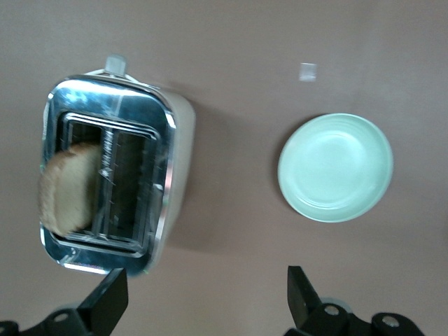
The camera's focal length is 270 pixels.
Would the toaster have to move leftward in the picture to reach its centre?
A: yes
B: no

B

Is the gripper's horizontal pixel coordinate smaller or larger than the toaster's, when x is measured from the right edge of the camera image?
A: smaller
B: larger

A

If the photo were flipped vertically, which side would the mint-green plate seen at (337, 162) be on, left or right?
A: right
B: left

A

